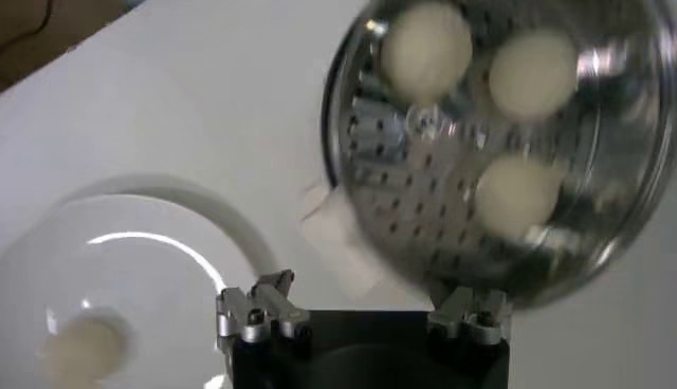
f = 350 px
Question: Nearer to camera: point (x=621, y=123), or point (x=166, y=299)? Answer in JSON.
Answer: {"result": "point (x=621, y=123)"}

Question: For this photo, is point (x=154, y=161) or point (x=542, y=245) closer to the camera? Answer in JSON.
Answer: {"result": "point (x=542, y=245)"}

Question: When you look at this picture and think about how far things are from the camera, which would you say is nearer, point (x=591, y=142) or point (x=229, y=202)? Answer in JSON.
Answer: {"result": "point (x=591, y=142)"}

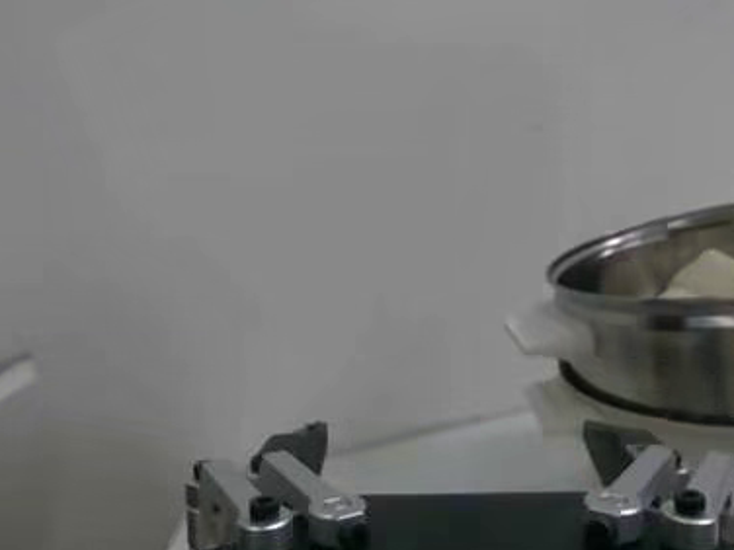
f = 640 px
Question: Nearer to camera: point (x=572, y=355), or point (x=164, y=309)? Answer in JSON.
Answer: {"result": "point (x=572, y=355)"}

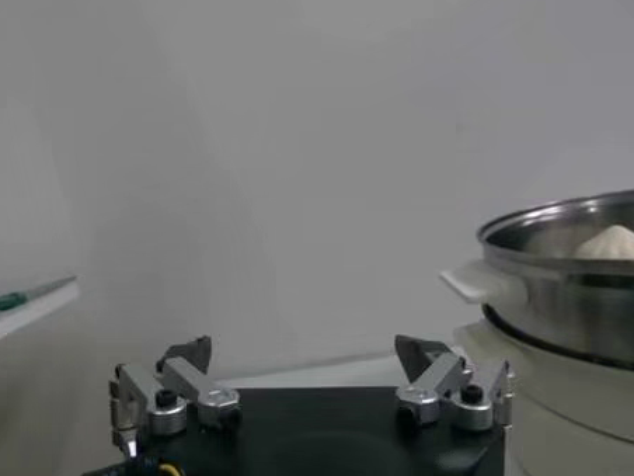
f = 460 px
Question: Nearer to camera: point (x=77, y=195), or point (x=542, y=219)? Answer in JSON.
Answer: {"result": "point (x=542, y=219)"}

